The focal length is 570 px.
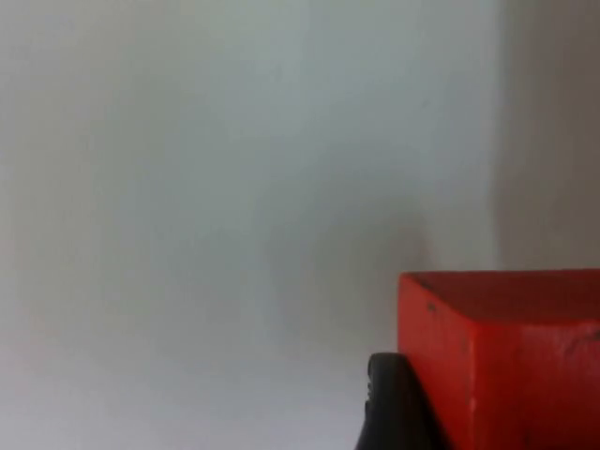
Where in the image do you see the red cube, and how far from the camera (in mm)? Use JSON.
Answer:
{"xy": [506, 360], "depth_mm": 78}

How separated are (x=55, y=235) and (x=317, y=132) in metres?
0.083

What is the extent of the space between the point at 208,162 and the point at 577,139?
0.120 meters

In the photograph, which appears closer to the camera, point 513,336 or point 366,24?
point 513,336

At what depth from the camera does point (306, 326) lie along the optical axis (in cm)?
17.9

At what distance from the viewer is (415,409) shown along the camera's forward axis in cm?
9.1

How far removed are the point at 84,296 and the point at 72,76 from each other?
0.209 ft

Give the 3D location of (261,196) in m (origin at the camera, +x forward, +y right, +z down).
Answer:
(0.176, -0.013, -0.012)

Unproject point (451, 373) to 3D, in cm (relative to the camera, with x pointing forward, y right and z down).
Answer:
(8.8, 2.2, 2.1)

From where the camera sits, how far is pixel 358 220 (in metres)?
0.181

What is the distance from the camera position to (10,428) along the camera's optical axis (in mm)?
167

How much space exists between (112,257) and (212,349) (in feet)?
0.133

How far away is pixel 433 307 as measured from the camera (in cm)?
9.9

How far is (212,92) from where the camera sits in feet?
0.566

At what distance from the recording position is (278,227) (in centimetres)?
17.7

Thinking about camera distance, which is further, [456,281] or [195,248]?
[195,248]

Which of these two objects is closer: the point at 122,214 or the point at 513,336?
the point at 513,336

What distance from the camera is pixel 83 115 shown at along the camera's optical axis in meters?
0.167
